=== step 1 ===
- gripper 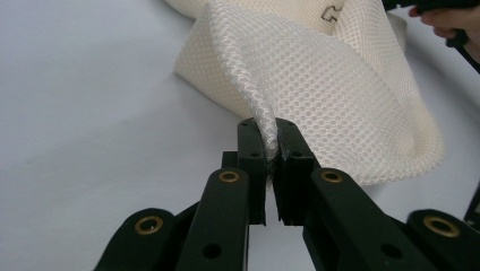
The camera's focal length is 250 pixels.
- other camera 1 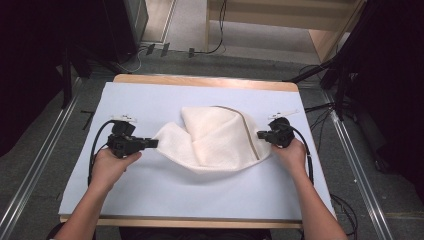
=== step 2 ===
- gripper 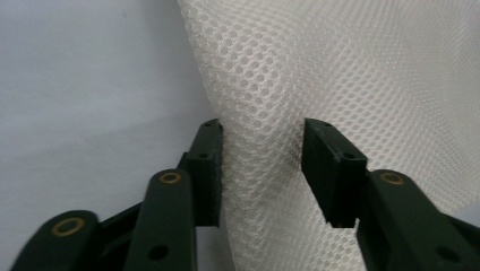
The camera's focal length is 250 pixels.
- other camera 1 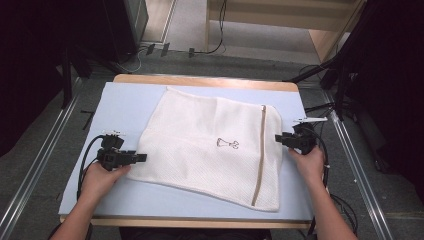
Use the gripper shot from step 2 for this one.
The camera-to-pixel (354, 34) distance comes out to 152 mm.
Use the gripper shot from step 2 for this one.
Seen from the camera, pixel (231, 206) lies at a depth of 96 mm.
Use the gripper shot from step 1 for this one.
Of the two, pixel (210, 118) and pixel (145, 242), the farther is pixel (210, 118).
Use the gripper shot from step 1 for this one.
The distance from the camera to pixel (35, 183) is 143 mm.
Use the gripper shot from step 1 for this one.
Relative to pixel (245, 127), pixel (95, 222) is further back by 39 mm.
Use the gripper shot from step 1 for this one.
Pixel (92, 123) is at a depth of 166 mm.
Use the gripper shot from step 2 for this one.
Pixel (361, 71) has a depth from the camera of 144 mm.
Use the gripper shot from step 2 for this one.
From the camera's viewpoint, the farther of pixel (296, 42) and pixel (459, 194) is pixel (459, 194).
